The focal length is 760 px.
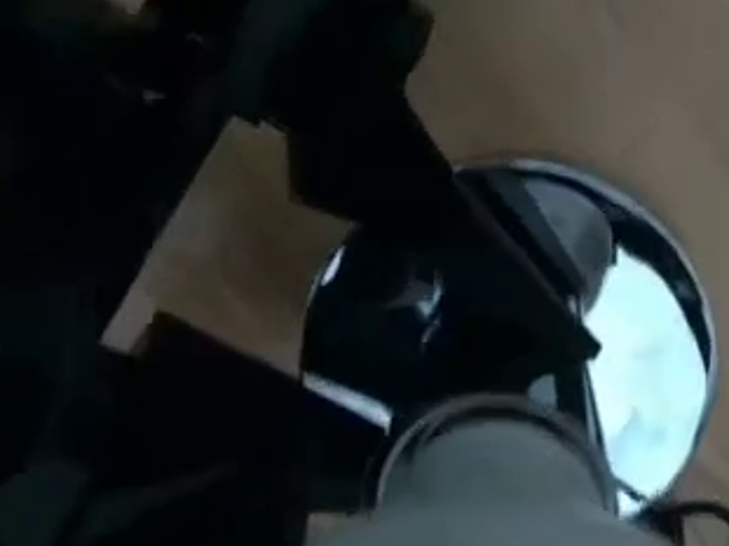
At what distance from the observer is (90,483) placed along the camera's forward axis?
0.412ft

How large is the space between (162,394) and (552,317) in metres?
0.07

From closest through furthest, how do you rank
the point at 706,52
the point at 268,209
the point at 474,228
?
the point at 474,228 → the point at 706,52 → the point at 268,209

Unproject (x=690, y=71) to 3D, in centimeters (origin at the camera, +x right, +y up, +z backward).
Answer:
(7.4, 4.6, -16.6)

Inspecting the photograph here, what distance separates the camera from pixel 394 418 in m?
0.16

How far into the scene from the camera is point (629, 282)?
0.17 metres

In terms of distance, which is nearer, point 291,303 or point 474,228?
point 474,228

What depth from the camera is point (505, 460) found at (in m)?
0.10

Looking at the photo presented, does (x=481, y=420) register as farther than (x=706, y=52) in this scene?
No

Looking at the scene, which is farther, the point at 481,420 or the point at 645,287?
the point at 645,287

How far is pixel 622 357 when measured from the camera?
6.99 inches

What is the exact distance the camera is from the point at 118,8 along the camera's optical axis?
115 millimetres

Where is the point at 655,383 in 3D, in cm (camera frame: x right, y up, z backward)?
(7.1, -2.7, -17.7)

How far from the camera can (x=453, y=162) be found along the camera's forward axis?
7.21 inches

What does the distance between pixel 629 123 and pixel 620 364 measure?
2.26 inches

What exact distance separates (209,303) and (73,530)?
0.09 metres

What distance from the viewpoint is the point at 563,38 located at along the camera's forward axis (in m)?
0.17

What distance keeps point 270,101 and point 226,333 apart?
4.21 inches

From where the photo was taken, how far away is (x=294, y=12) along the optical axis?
107mm

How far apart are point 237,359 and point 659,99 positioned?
0.11 m

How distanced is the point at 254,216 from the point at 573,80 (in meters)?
0.08

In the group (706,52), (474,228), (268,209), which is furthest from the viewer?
(268,209)

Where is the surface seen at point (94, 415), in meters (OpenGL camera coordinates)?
(-0.045, -0.024, -0.136)
